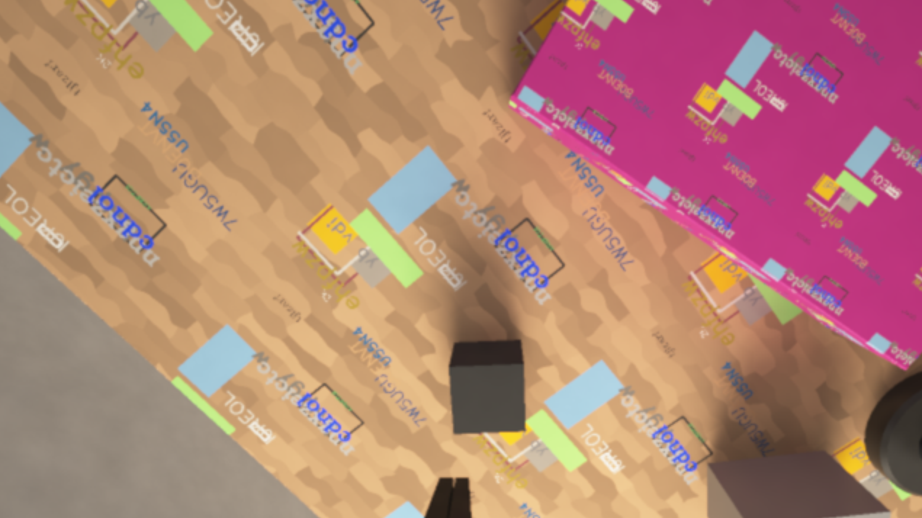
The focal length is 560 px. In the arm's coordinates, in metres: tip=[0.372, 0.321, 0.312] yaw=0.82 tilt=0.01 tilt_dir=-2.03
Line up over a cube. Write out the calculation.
Cube: at (487, 386)
Where the gripper would land: (482, 279)
Gap right in the image ≈ 0.003 m
Gap up in the image ≈ -0.053 m
Image right, in the arm's axes = (cos(yaw), sin(yaw)) = (cos(0.82), sin(0.82)) = (0.682, 0.731)
Image up, in the arm's axes = (-sin(yaw), cos(yaw)) = (-0.731, 0.682)
Move = gap right × image right + gap up × image up = 0.003 × (0.682, 0.731) + (-0.053) × (-0.731, 0.682) = (0.041, -0.034) m
Target = tip + move = (0.372, 0.321) + (0.041, -0.034) = (0.413, 0.287) m
Length of the move = √(0.041² + (-0.034)²) = 0.053 m
Already lined up (within 0.02 m)? 0.053 ≥ 0.02, so no
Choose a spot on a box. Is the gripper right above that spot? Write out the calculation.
Box: at (841, 132)
Where the gripper would land: (482, 279)
Gap right in the image ≈ 0.166 m
Gap up in the image ≈ 0.084 m
Image right, in the arm's axes = (cos(yaw), sin(yaw)) = (cos(0.82), sin(0.82)) = (0.682, 0.731)
Image up, in the arm's axes = (-sin(yaw), cos(yaw)) = (-0.731, 0.682)
Move = gap right × image right + gap up × image up = 0.166 × (0.682, 0.731) + 0.084 × (-0.731, 0.682) = (0.052, 0.179) m
Target = tip + move = (0.372, 0.321) + (0.052, 0.179) = (0.424, 0.500) m
Length of the move = √(0.052² + 0.179²) = 0.186 m
Lined up (within 0.02 m)? 0.186 ≥ 0.02, so no
